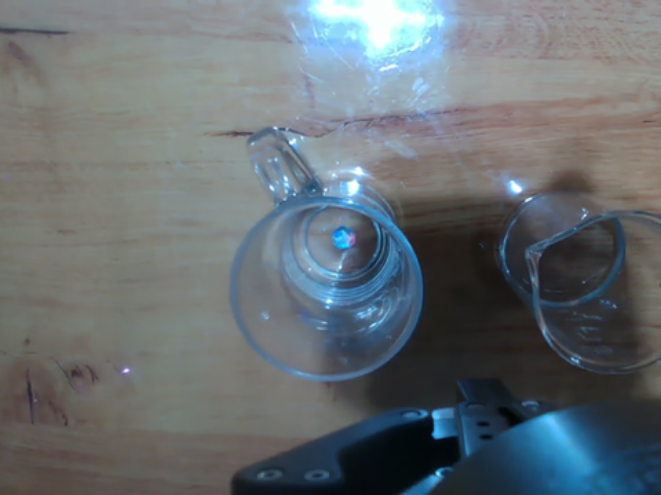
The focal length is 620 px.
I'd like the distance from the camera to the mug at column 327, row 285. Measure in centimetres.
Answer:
40.8
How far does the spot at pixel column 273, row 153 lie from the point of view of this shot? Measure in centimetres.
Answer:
41.0
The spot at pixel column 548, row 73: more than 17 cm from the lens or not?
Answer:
yes
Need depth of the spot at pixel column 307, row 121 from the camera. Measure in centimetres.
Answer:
40.4
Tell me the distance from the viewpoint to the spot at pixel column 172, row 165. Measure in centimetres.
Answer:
41.8
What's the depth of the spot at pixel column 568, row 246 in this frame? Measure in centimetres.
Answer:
41.0
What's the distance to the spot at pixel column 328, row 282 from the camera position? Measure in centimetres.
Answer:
41.2
